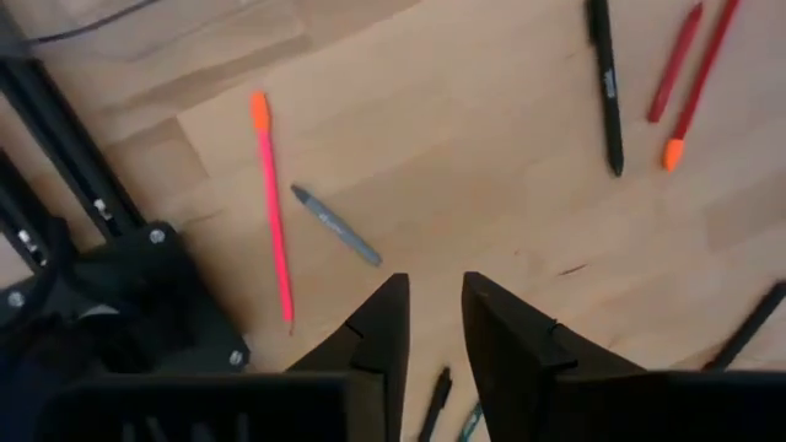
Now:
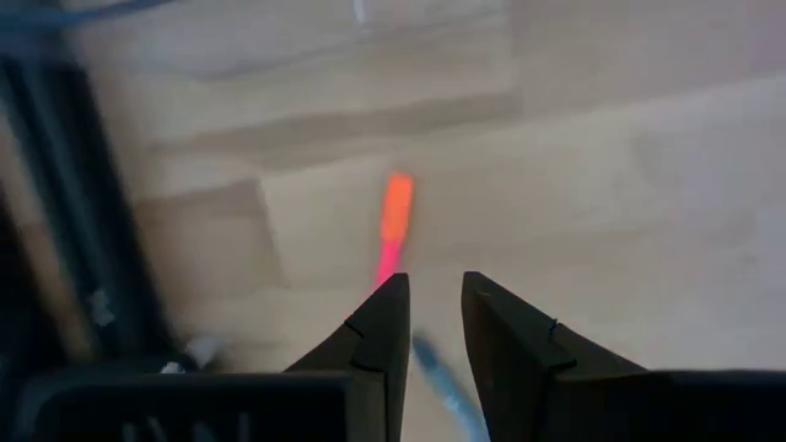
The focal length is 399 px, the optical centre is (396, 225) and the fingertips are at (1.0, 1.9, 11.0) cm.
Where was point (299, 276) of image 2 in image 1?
[215, 169]
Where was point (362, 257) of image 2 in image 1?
[249, 147]
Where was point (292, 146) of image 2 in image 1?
[190, 91]
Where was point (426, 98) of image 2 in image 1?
[258, 47]
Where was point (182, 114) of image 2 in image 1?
[118, 85]
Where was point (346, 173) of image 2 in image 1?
[226, 99]
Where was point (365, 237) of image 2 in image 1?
[247, 135]
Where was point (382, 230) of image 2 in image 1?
[255, 127]
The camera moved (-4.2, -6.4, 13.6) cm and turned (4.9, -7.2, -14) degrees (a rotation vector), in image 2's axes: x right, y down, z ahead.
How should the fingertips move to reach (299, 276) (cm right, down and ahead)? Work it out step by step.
Same point in image 1: (215, 169)
Lens distortion: small
Without the rotation = (215, 169) rotated by (-4.9, 7.2, 14) degrees = (287, 171)
Shift in y = 171 − 276 = -105 px
Pixels from centre = 171 − 225 = -54 px
Depth = (focal length × move down − pixels from centre × move ahead) / shift = (399 × (-6.4) − (-54) × 13.6) / (-105) = (-2553.6 − (-734.4)) / (-105) = -1819.2 / (-105) = 17.3 cm
Right of the camera = (x − centre x) × depth / focal length = (299 − 396) × 17.3 / 399 = -4.2 cm
Down from the camera = (y − centre y) × depth / focal length = (276 − 225) × 17.3 / 399 = 2.2 cm
Offset = (right, down, depth) − fingertips = (-4.2, 2.2, 17.3) − (1.0, 1.9, 11.0) = (-5.2, 0.3, 6.3) cm
Between the fingers? no
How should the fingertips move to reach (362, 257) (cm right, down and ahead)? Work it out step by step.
Same point in image 1: (249, 147)
Lens distortion: small
Without the rotation = (249, 147) rotated by (-4.9, 7.2, 14) degrees = (323, 158)
Shift in y = 158 − 257 = -99 px
Pixels from centre = 158 − 225 = -67 px
Depth = (focal length × move down − pixels from centre × move ahead) / shift = (399 × (-6.4) − (-67) × 13.6) / (-99) = (-2553.6 − (-911.2)) / (-99) = -1642.4 / (-99) = 16.6 cm
Right of the camera = (x − centre x) × depth / focal length = (362 − 396) × 16.6 / 399 = -1.4 cm
Down from the camera = (y − centre y) × depth / focal length = (257 − 225) × 16.6 / 399 = 1.3 cm
Offset = (right, down, depth) − fingertips = (-1.4, 1.3, 16.6) − (1.0, 1.9, 11.0) = (-2.4, -0.6, 5.6) cm
Between the fingers? no
